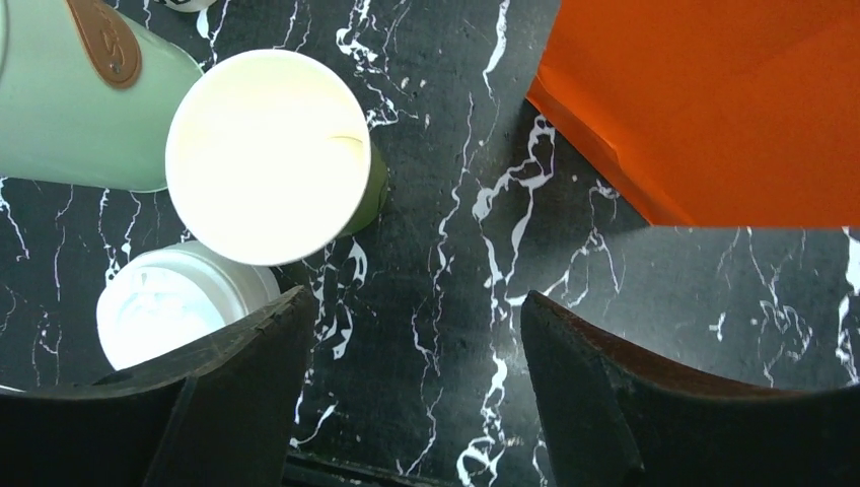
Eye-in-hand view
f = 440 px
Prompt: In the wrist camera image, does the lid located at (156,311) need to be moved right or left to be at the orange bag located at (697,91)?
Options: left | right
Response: right

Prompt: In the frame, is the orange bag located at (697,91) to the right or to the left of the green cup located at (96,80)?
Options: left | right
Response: right

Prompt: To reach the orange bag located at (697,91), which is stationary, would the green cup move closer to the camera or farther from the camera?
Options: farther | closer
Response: closer

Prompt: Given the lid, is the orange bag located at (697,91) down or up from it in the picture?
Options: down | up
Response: up

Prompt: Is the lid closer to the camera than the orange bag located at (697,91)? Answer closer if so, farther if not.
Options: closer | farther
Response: farther

